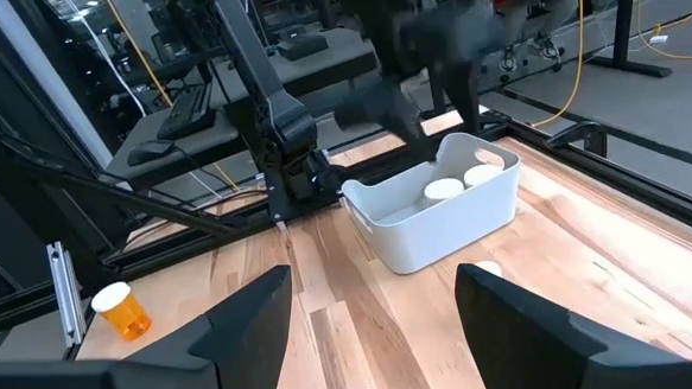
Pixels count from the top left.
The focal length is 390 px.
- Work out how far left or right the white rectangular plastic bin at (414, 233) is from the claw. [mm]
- Right: 66mm
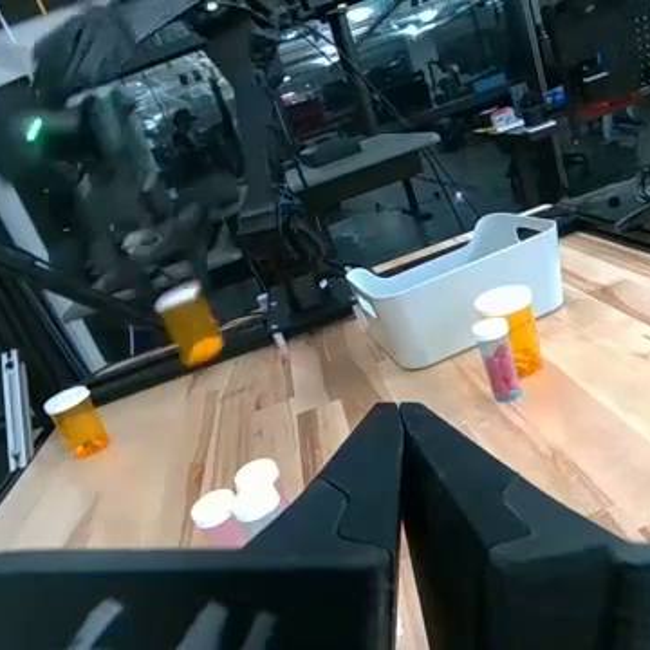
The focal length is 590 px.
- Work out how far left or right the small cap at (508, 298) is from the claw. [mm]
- Right: 118mm
